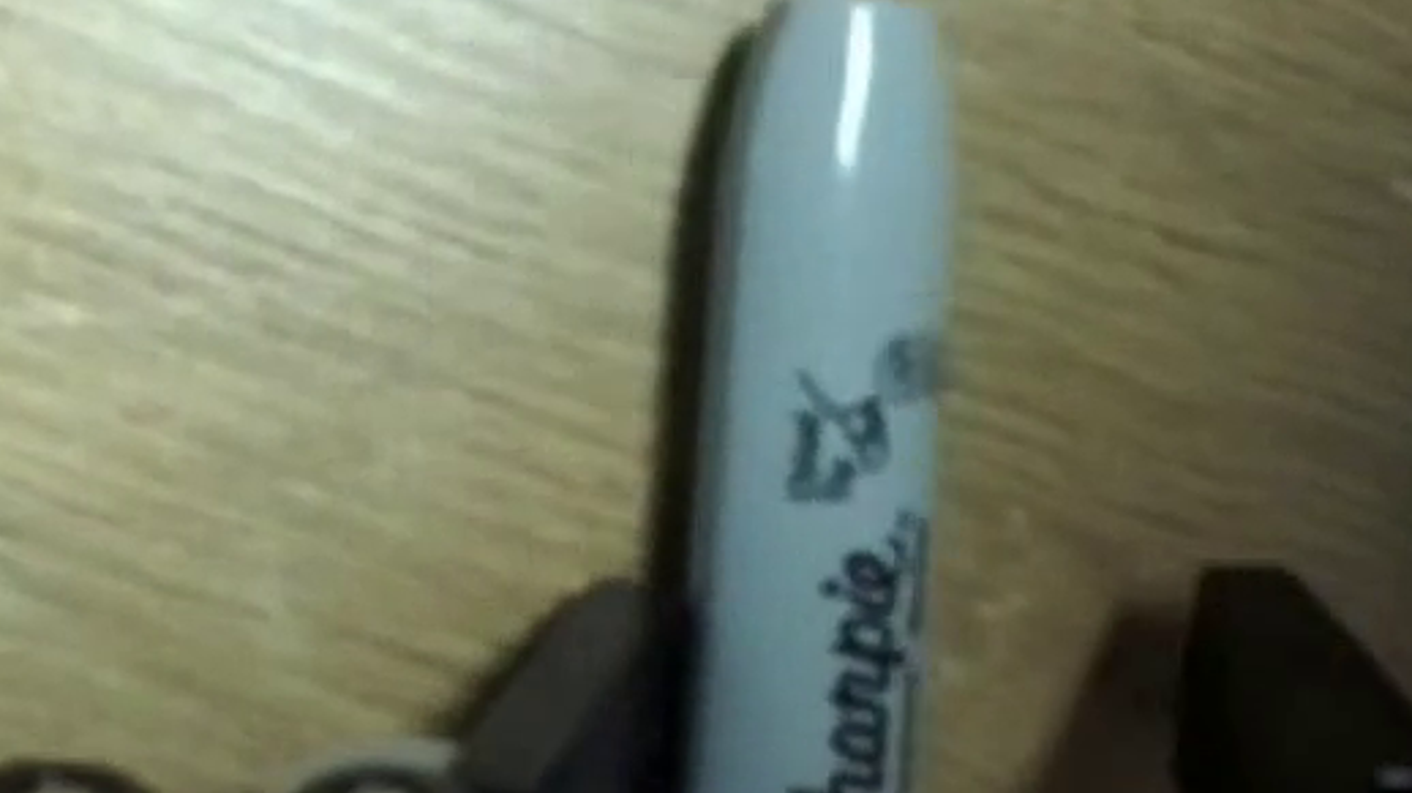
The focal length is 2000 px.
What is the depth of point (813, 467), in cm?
15.7
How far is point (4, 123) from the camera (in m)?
0.160
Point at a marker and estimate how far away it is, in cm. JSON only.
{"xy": [810, 524], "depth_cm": 15.7}
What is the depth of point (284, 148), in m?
0.165
